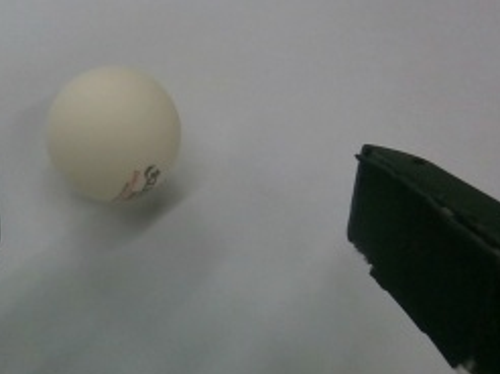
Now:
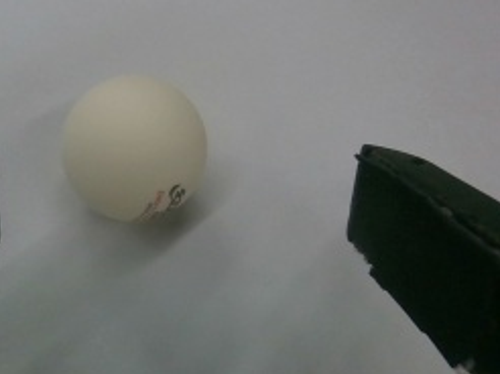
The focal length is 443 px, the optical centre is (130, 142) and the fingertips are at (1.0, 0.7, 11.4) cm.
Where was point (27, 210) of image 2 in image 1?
[16, 198]
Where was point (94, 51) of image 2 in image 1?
[81, 49]
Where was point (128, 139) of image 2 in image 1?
[107, 125]
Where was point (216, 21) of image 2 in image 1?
[199, 20]
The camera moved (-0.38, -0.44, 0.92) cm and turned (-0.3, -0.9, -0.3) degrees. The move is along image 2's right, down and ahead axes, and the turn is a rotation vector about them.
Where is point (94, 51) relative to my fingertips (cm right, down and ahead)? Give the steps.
Match in image 1: (81, 49)
Lens distortion: small
Corrected for the turn = (81, 49) rotated by (0.3, 0.9, 0.3) degrees = (88, 46)
Parallax in x = 88 - 94 = -6 px, too small to triangulate
Depth ≈ 17.0 cm
Right of the camera = (x - centre x) * depth / focal length = (94 - 130) * 17.0 / 443 = -1.4 cm
Down from the camera = (y - centre y) * depth / focal length = (51 - 142) * 17.0 / 443 = -3.5 cm
From the fingertips = (right, down, depth) - fingertips = (-1.4, -3.5, 17.0) - (1.0, 0.7, 11.4) = (-2.4, -4.2, 5.6) cm
Between the fingers? no
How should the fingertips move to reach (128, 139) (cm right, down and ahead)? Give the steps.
Match in image 1: (107, 125)
Lens distortion: small
Corrected for the turn = (107, 125) rotated by (0.3, 0.9, 0.3) degrees = (114, 123)
Parallax in y = 123 - 139 = -16 px
Pixels from centre = 123 - 142 = -19 px
Depth = (focal length * move down - pixels from centre * move ahead) / parallax = (443 * (-0.44) - (-19) * 0.92) / (-16) = (-194.92 - (-17.48)) / (-16) = -177.44 / (-16) = 11.1 cm
Right of the camera = (x - centre x) * depth / focal length = (128 - 130) * 11.1 / 443 = -0.1 cm
Down from the camera = (y - centre y) * depth / focal length = (139 - 142) * 11.1 / 443 = -0.1 cm
From the fingertips = (right, down, depth) - fingertips = (-0.1, -0.1, 11.1) - (1.0, 0.7, 11.4) = (-1.1, -0.8, -0.3) cm
Between the fingers? yes
